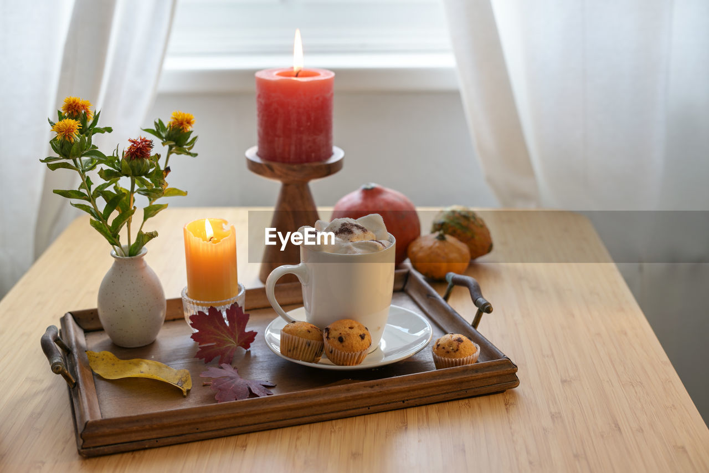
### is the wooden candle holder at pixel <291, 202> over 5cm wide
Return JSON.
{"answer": true}

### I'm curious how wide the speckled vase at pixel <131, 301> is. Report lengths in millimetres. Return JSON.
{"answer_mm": 63}

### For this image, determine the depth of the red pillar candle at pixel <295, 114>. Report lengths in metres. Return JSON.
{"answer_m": 1.094}

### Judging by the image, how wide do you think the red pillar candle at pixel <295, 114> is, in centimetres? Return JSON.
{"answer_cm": 8.2}

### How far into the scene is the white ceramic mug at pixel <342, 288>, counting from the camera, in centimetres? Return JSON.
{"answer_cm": 89.9}

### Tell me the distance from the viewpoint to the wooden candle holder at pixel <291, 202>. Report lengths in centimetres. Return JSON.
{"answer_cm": 112.3}

